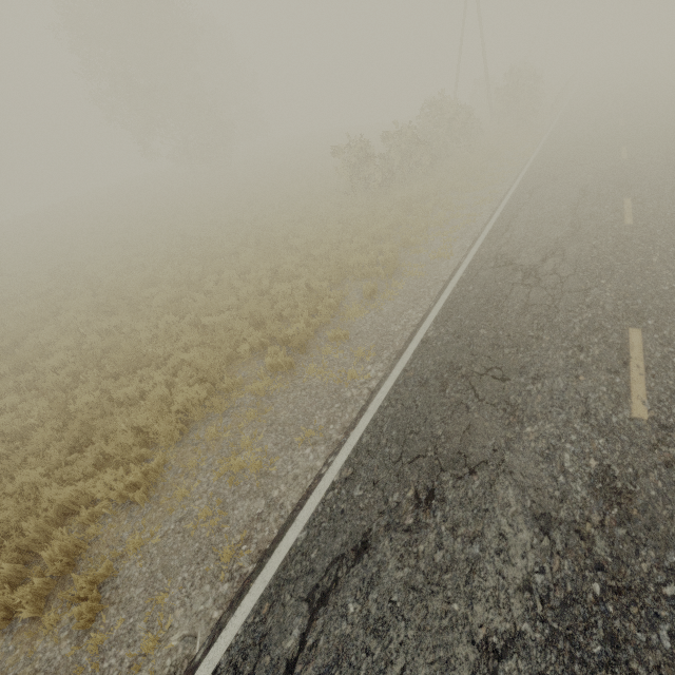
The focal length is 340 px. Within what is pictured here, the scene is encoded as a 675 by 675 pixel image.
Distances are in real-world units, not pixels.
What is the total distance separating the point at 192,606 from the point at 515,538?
397cm

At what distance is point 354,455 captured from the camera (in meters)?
5.26

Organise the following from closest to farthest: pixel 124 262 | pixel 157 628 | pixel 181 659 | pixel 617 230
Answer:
pixel 181 659
pixel 157 628
pixel 617 230
pixel 124 262

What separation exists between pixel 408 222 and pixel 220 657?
1333cm

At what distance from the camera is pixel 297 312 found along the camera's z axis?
356 inches

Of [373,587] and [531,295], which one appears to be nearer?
[373,587]

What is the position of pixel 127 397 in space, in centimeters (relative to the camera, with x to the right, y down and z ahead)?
(-494, 140, 793)

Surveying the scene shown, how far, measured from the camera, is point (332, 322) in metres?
8.73

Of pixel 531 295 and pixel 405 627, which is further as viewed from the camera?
pixel 531 295

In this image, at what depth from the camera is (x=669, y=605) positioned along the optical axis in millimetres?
3193

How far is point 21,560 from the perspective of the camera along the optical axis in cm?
508

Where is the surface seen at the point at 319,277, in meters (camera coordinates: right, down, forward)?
(-0.59, -1.91, 10.80)

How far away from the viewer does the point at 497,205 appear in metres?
13.1

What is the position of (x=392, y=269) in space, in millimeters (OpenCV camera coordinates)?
(1612, -1981, 9828)

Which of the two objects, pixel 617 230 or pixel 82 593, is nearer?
pixel 82 593

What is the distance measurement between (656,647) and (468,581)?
156cm

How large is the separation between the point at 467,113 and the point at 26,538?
25.2 metres

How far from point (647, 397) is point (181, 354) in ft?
29.9

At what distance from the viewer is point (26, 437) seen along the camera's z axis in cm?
755

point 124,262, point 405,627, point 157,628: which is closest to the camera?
point 405,627

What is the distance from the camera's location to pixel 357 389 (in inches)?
260

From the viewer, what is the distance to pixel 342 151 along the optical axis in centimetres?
1672
